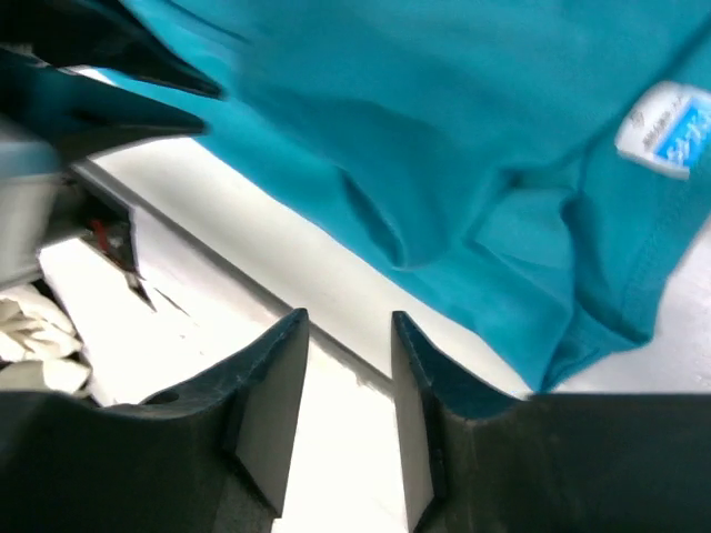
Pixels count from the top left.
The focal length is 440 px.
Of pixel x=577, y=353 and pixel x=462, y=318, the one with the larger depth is pixel x=462, y=318.
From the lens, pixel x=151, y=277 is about 0.480 metres away.
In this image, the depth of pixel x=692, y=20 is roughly 0.141 metres.
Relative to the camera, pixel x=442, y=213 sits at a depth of 0.220 metres.
